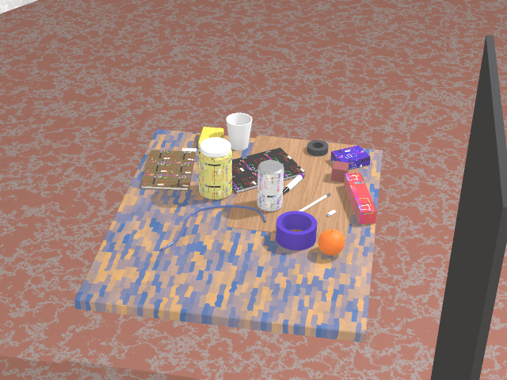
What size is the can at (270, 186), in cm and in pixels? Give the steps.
Actual size ≈ 13.4 cm
Endpoints: (270, 160), (270, 211)
Apparent size = 211 - 160 = 51 px
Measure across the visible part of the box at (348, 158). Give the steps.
Actual size ≈ 9.8 cm
Endpoints: (333, 162), (367, 154)
Apparent size = √((367 - 333)² + (162 - 154)²) = 35 px
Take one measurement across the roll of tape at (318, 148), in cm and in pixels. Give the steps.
Actual size ≈ 5.6 cm
Endpoints: (307, 148), (327, 148)
Apparent size = 327 - 307 = 20 px
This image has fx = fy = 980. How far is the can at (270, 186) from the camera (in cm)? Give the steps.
Depth = focal length × actual size / apparent size = 980 × 13.4 / 51 = 257.5 cm
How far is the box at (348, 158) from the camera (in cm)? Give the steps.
Depth = focal length × actual size / apparent size = 980 × 9.8 / 35 = 274.4 cm
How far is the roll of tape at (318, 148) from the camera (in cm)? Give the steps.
Depth = focal length × actual size / apparent size = 980 × 5.6 / 20 = 274.4 cm
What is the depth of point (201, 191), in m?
2.583
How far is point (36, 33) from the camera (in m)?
5.500
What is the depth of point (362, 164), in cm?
272.5
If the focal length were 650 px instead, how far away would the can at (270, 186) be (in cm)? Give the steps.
Depth = focal length × actual size / apparent size = 650 × 13.4 / 51 = 170.8 cm
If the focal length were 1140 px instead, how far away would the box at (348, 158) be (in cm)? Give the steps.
Depth = focal length × actual size / apparent size = 1140 × 9.8 / 35 = 319.2 cm
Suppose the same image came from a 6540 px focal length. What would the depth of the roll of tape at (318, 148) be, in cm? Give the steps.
Depth = focal length × actual size / apparent size = 6540 × 5.6 / 20 = 1831.2 cm
